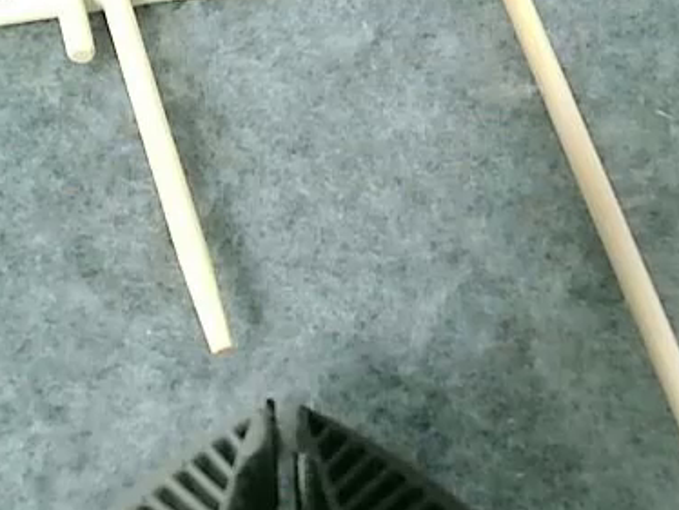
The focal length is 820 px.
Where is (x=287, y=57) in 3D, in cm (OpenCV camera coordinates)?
(-1.0, -4.0, 17.1)

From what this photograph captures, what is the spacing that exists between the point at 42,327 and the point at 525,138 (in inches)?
3.97

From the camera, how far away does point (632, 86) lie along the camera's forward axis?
6.78 inches

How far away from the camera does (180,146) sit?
165 millimetres

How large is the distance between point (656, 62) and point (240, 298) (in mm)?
100

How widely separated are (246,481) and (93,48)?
3.85 inches

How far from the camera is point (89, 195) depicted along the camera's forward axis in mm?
161

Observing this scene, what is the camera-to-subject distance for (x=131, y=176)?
0.162 m

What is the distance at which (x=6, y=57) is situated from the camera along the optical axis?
0.171 meters

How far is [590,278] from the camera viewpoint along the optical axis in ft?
0.522

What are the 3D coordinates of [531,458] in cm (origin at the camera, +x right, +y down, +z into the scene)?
(3.6, 3.8, 14.9)

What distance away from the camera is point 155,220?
160mm

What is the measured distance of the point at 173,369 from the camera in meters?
0.152

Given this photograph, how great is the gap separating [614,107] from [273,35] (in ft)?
0.235

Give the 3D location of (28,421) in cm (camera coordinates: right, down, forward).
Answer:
(-5.6, 3.0, 14.9)

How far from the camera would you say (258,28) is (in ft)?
0.567

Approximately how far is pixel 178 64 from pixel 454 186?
0.061 m

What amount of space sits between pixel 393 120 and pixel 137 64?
0.051 m
